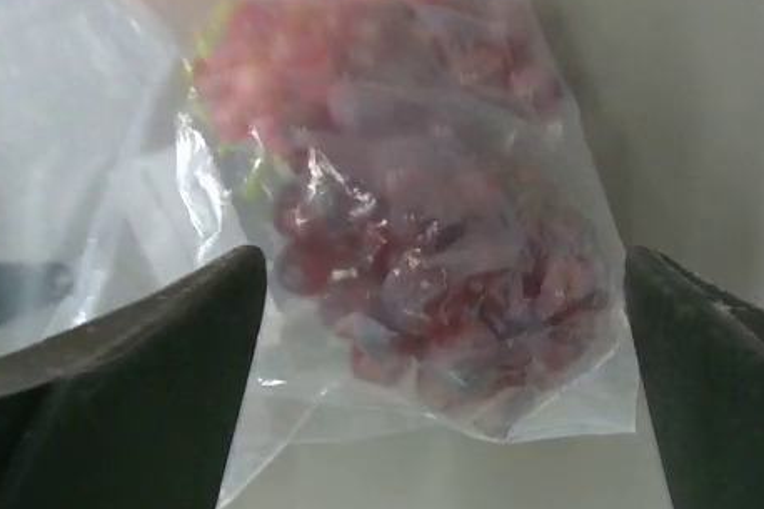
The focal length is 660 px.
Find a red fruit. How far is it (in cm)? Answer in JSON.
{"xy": [302, 269], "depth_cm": 18.5}
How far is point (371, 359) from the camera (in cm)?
18.5
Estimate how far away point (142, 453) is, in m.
0.090
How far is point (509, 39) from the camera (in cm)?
22.8
